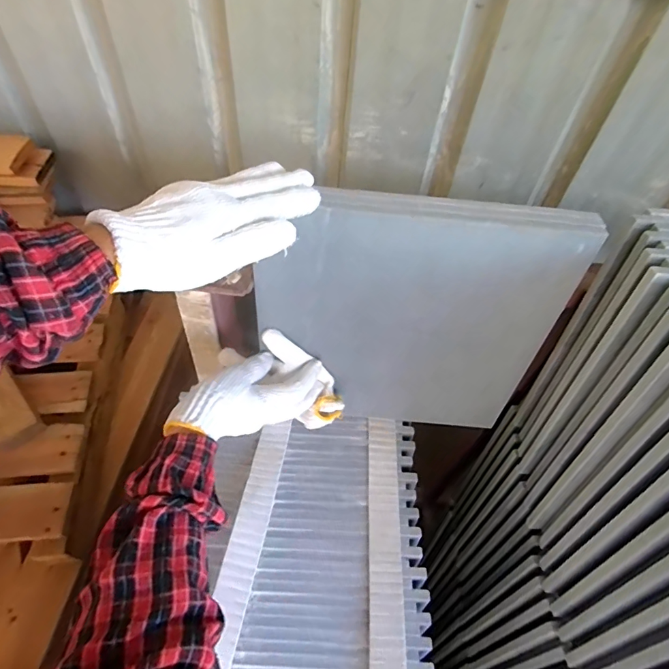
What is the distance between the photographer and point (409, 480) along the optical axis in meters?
0.542

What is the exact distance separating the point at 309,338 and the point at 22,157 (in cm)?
66.4

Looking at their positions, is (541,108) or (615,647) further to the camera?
(541,108)

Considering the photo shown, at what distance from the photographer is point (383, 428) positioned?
0.578m

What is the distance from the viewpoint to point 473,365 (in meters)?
0.493

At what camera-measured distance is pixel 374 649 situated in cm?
43.7

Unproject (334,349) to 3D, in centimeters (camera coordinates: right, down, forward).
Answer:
(0.0, 1.6, 48.8)

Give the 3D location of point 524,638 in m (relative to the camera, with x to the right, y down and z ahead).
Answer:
(0.228, 0.364, 0.524)

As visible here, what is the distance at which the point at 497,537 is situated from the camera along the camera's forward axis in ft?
2.020

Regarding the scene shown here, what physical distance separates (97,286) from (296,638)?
0.397 metres

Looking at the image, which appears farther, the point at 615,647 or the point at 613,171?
the point at 613,171

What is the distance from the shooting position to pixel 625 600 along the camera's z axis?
36.6cm

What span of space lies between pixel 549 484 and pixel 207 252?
42.8cm

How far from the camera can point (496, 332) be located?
45.5cm

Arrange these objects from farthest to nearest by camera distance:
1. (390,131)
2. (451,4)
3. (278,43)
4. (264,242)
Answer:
(390,131) > (278,43) > (451,4) > (264,242)

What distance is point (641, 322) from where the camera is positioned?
1.192 ft

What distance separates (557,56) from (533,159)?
0.531 ft

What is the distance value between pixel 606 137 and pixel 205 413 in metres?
0.784

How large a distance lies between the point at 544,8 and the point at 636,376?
552 millimetres

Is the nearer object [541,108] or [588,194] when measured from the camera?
[541,108]

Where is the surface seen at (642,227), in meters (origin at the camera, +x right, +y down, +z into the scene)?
(0.269, -0.093, 0.383)

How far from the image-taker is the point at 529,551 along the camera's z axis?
0.522 meters

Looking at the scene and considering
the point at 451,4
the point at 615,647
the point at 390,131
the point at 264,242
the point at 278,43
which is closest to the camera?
the point at 264,242
